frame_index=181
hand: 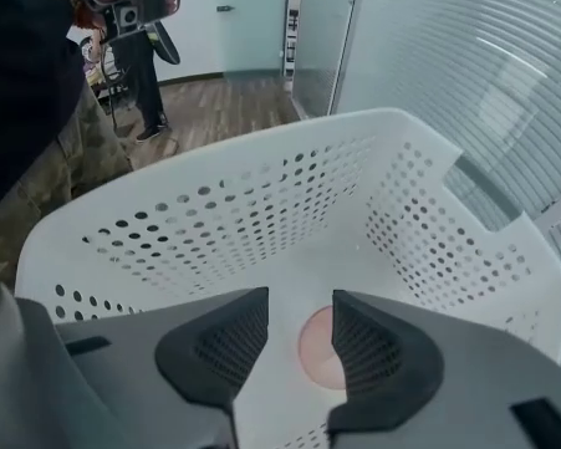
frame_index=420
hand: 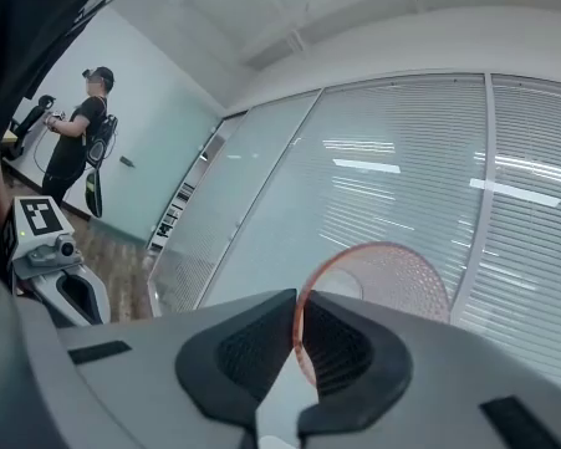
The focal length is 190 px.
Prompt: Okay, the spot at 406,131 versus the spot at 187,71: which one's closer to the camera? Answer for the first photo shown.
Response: the spot at 406,131

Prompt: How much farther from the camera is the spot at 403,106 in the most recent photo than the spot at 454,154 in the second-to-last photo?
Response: 0.61 m

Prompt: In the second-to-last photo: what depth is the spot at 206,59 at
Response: 2.05 m

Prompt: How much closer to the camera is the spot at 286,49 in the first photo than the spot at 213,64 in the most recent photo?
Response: 0.38 m

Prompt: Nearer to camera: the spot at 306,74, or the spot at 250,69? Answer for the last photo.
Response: the spot at 306,74

